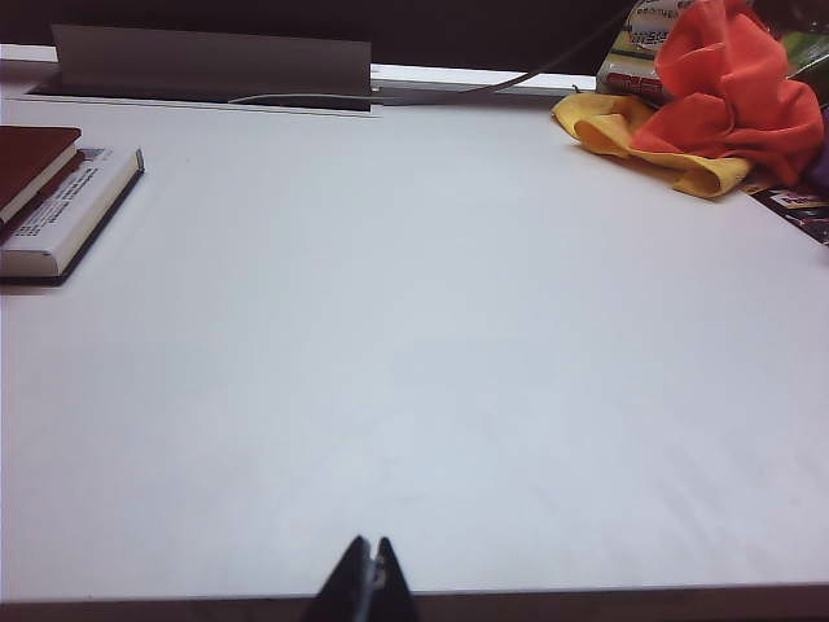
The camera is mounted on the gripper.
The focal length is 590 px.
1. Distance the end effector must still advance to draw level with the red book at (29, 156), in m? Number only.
0.319
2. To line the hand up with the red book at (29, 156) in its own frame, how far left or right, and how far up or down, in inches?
10.2 to the left, 1.4 down
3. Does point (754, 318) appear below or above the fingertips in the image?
above
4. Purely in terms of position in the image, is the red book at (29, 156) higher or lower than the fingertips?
higher
